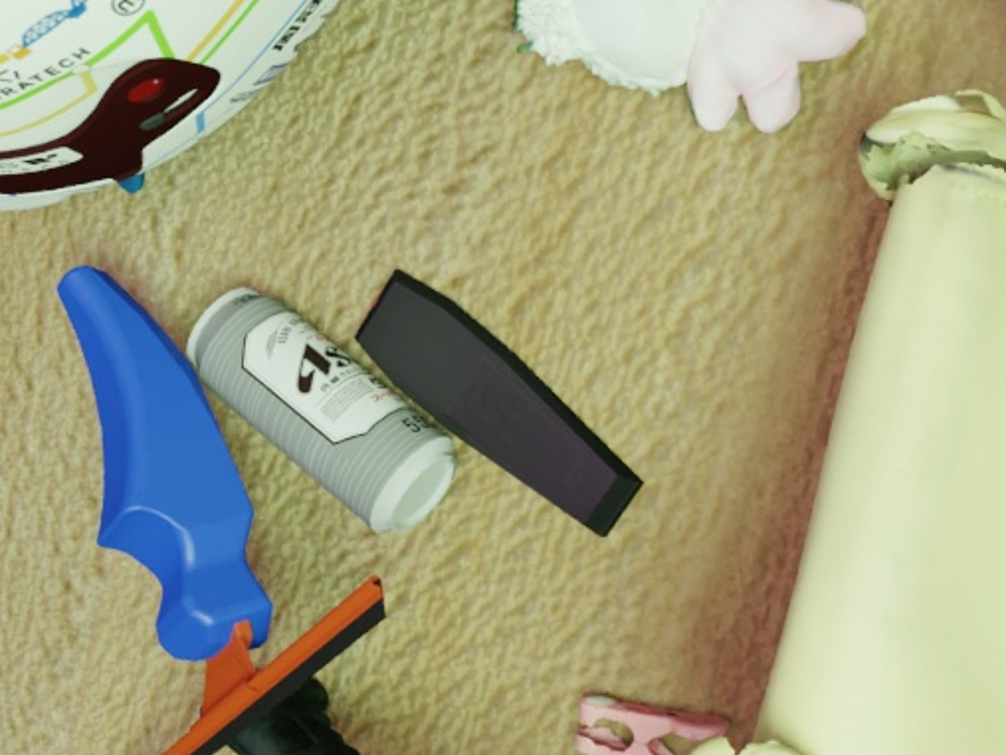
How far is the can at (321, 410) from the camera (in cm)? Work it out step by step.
Endpoints: (207, 307), (438, 505)
Real span ≈ 11.3 cm
Span in pixels = √((438 - 207)² + (505 - 307)²) = 304 px
Focal length ≈ 1820 px
Distance = focal length · real span / span in pixels = 1820 · 11.3 / 304 = 67.7 cm
